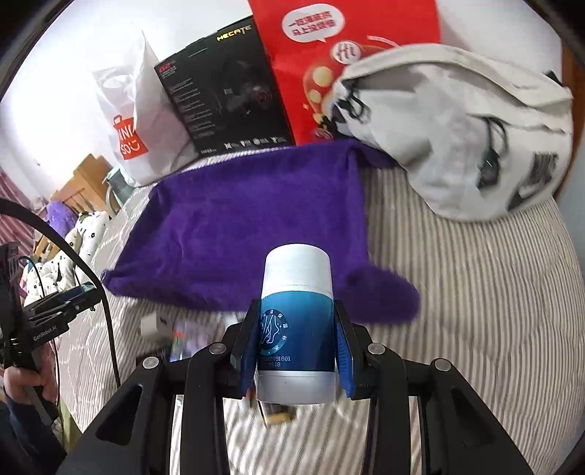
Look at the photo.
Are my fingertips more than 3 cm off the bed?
yes
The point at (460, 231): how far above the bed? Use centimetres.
0.0 cm
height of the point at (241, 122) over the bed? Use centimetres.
6.5 cm
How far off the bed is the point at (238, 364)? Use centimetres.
11.6 cm
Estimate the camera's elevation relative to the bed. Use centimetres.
19.1 cm
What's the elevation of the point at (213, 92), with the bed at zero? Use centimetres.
13.4 cm
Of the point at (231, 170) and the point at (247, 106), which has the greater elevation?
the point at (247, 106)
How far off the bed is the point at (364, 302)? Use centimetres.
2.9 cm
